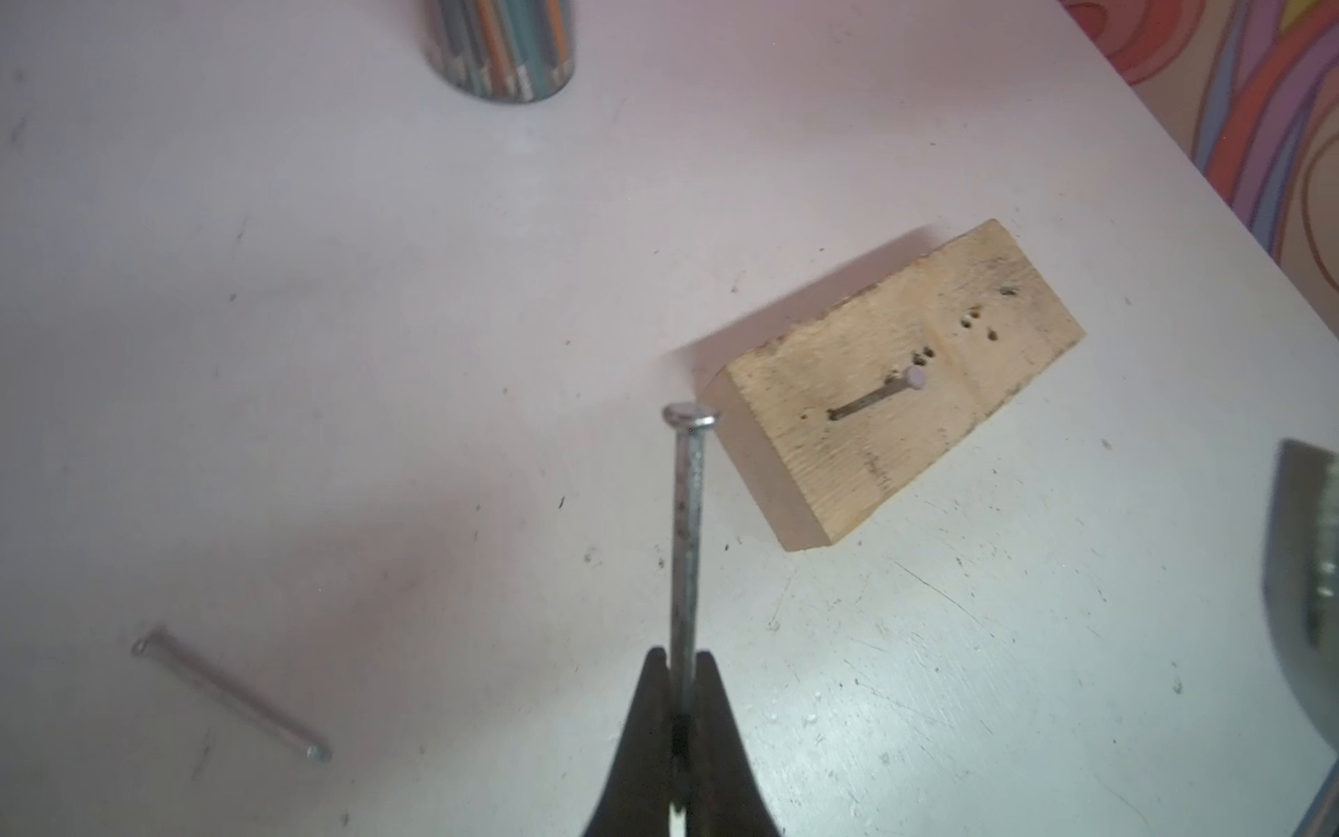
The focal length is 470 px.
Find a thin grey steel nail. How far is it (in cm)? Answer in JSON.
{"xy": [160, 646], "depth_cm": 15.2}
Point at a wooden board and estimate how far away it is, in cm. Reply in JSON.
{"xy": [969, 315], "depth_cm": 23.6}
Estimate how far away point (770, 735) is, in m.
0.187
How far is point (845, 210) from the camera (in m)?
0.297
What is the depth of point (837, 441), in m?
0.195
